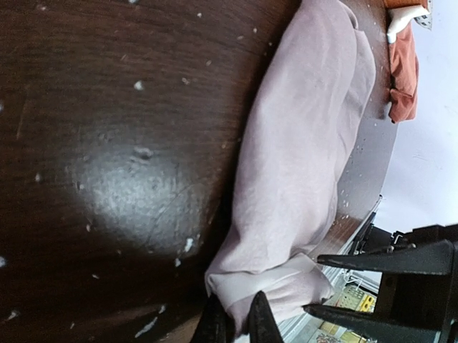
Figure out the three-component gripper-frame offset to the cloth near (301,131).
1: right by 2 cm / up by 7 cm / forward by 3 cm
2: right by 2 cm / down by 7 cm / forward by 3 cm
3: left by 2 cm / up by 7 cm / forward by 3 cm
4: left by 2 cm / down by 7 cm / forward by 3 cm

1

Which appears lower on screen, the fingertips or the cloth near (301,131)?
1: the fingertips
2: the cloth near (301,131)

1

